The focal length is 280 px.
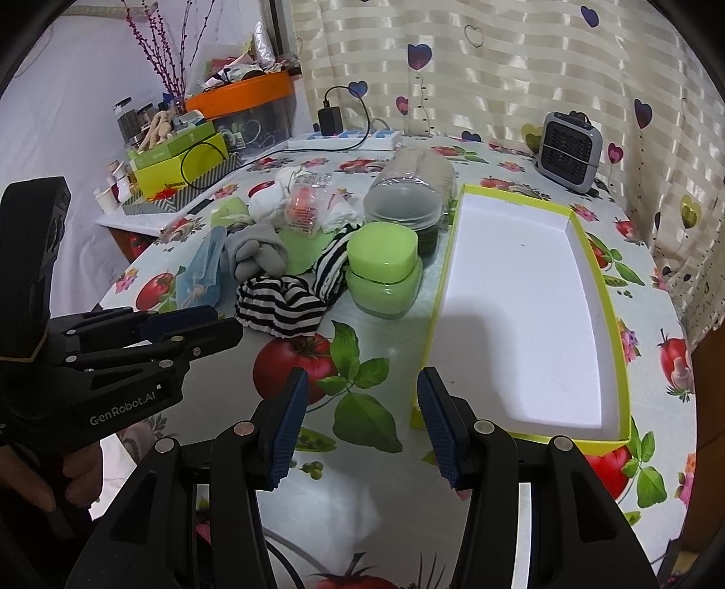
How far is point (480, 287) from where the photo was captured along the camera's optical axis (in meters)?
0.23

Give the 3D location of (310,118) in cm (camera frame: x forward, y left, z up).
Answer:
(64.6, 14.1, 51.7)

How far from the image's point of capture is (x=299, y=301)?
20.5cm

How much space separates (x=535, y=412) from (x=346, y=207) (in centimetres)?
26.0

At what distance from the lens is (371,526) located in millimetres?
122

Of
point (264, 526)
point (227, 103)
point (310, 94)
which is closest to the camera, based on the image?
point (264, 526)

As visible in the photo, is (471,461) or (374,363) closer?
(471,461)

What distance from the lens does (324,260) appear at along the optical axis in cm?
20.4

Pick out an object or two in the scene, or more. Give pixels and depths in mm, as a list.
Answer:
- empty lime-edged white tray (526, 318): 203 mm

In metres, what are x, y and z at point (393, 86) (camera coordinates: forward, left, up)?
(0.490, -0.075, 0.496)

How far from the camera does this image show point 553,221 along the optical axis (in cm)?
27.6

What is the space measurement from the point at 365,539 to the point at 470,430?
10.8cm

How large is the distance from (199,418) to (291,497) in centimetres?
9.6

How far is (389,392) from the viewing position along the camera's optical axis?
0.18 meters

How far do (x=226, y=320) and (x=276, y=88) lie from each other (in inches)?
26.69

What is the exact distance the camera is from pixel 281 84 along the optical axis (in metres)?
0.53

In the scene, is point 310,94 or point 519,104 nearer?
point 519,104

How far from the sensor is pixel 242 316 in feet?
0.77
